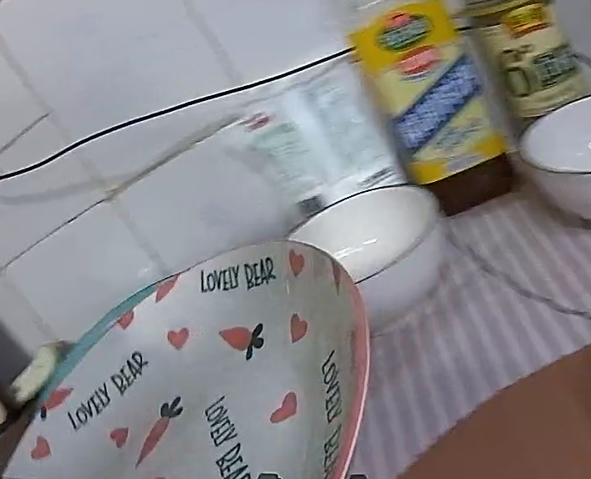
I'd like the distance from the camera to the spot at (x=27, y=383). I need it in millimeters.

approx. 588 millimeters

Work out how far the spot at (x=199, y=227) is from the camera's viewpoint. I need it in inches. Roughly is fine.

approx. 22 inches

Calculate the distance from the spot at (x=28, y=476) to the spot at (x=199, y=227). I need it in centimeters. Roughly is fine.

approx. 35 centimeters

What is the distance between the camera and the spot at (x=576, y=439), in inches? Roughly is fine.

approx. 10 inches

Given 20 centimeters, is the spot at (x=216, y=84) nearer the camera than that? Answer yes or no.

no

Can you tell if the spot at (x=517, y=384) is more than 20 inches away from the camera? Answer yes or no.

no

